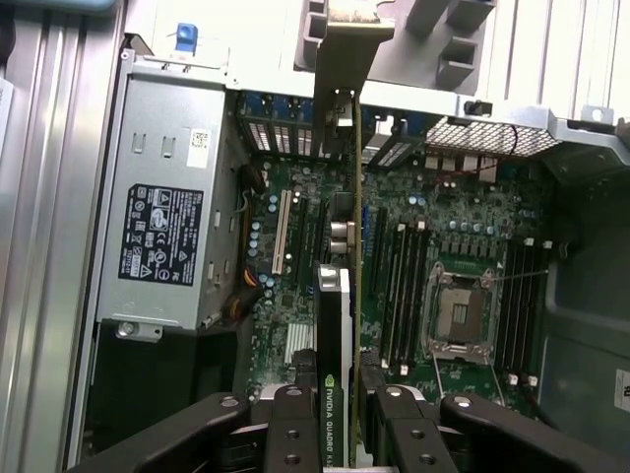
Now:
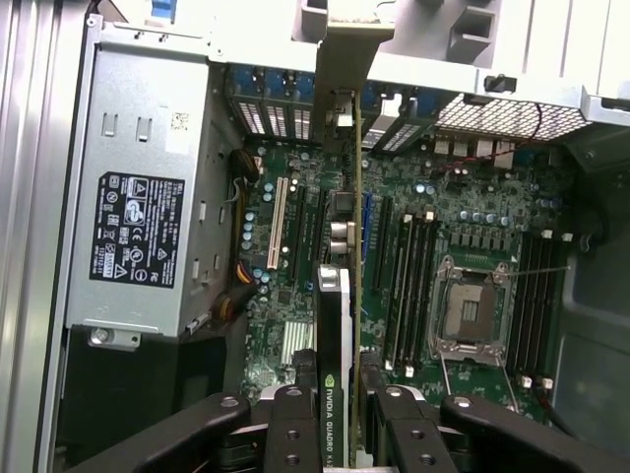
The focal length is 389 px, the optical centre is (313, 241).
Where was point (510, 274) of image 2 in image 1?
[496, 279]
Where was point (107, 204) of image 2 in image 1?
[135, 212]
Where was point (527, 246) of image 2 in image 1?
[511, 253]
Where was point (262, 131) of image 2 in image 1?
[268, 148]
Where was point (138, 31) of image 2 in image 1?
[164, 62]
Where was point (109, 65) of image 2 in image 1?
[139, 92]
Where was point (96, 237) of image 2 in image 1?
[125, 241]
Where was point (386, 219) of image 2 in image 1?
[381, 228]
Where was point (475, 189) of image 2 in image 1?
[463, 201]
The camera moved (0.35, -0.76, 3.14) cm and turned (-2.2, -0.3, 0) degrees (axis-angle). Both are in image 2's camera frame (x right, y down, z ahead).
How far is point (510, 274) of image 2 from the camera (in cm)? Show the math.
Match in image 1: (496, 279)
Lens distortion: small
Without the rotation = (496, 279) rotated by (2.2, 0.3, 0) degrees = (498, 264)
Shift in x = 498 - 510 = -12 px
Pixels from centre = 498 - 313 = 185 px
Depth = (focal length * move right - pixels from centre * move ahead) / shift = (389 * 0.35 - 185 * 3.14) / (-12) = (136.15 - 580.9) / (-12) = -444.75 / (-12) = 37.1 cm
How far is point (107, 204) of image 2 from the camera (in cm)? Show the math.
Match in image 1: (135, 212)
Lens distortion: small
Without the rotation = (135, 212) rotated by (2.2, 0.3, 0) degrees = (137, 197)
Shift in x = 137 - 107 = 30 px
Pixels from centre = 137 - 313 = -176 px
Depth = (focal length * move right - pixels from centre * move ahead) / shift = (389 * 0.35 - (-176) * 3.14) / 30 = (136.15 - (-552.64)) / 30 = 688.79 / 30 = 23.0 cm
